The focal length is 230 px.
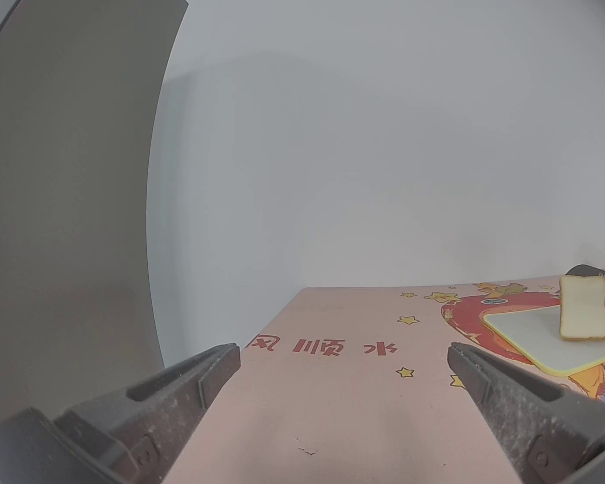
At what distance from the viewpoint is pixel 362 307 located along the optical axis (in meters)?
0.44

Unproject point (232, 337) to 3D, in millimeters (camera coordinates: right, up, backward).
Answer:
(-227, -301, -687)

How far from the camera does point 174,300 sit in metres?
0.73

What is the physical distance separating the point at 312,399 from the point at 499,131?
0.81 metres

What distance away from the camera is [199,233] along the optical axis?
69.9cm

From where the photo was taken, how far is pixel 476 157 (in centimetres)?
50.4

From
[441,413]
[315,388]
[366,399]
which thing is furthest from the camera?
[315,388]

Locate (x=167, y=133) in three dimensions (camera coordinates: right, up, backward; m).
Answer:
(-0.501, 0.384, -0.723)

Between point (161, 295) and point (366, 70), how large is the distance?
100.9cm

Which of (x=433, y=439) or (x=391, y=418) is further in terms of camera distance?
(x=391, y=418)

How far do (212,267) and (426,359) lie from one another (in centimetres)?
63.6

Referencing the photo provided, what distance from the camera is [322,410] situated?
171 millimetres

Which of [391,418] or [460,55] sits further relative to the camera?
[460,55]

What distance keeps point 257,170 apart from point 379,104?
1.325 feet

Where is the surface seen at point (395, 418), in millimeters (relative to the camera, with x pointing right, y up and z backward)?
(71, -147, -147)

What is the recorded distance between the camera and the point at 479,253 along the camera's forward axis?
1.687 ft

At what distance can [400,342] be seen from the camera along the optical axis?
0.911ft

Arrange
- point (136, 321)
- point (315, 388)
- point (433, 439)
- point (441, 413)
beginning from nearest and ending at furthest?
1. point (433, 439)
2. point (441, 413)
3. point (315, 388)
4. point (136, 321)

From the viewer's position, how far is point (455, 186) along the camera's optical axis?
0.52 m

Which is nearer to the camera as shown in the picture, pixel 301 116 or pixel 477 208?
pixel 477 208

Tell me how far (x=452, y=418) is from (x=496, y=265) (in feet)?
1.89

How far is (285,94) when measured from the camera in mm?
622

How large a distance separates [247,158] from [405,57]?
0.59 meters
